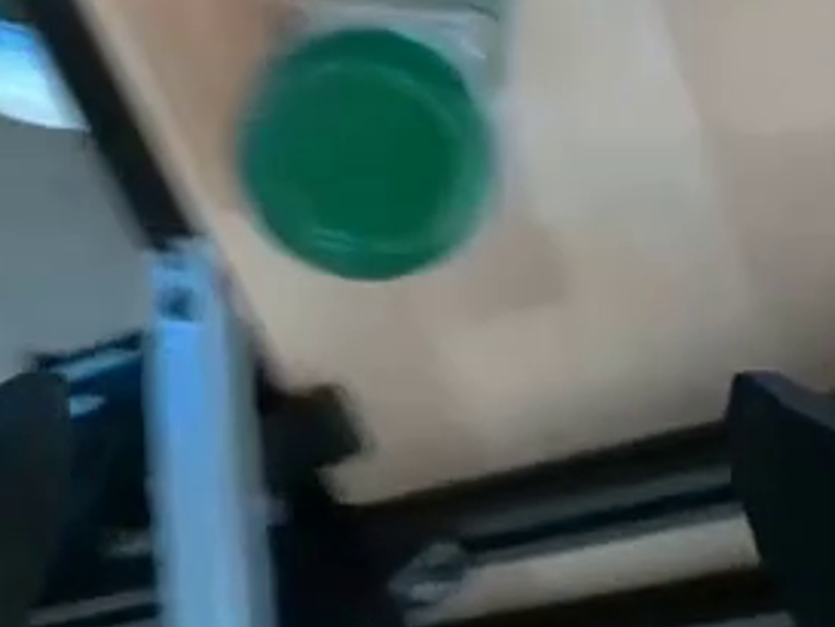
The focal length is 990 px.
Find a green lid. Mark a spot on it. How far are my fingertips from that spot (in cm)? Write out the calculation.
Where the fingertips would meet: at (405, 411), depth ≈ 10.9 cm
Green lid: at (368, 142), depth ≈ 16.2 cm
Ahead = object depth - fingertip depth = 16.2 - 10.9 = 5.3 cm
Right of the fingertips ≈ -0.1 cm
Down from the fingertips ≈ -3.5 cm
Straight-line distance = sqrt(ahead^2 + right^2 + down^2) = sqrt(5.3^2 + (-0.1)^2 + (-3.5)^2) = 6.4 cm
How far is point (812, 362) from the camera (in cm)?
27.2
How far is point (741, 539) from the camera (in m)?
0.297
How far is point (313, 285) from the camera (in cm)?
29.6
